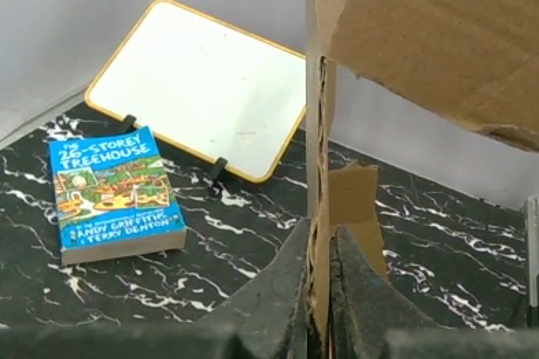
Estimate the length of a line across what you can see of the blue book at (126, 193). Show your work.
Physical size: about 12.8 cm
Edge pixels: (56, 203), (170, 187)
Size in pixels = sqrt((170 - 56)^2 + (203 - 187)^2) = 115 px
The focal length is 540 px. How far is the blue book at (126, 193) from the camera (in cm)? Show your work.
Distance = focal length * physical size / size in pixels = 540 * 12.8 / 115 = 60.1 cm
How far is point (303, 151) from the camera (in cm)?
86.4
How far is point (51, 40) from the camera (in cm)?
75.4
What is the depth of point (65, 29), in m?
0.77
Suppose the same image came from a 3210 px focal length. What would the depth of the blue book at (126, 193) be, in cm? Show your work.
Distance = focal length * physical size / size in pixels = 3210 * 12.8 / 115 = 357.3 cm
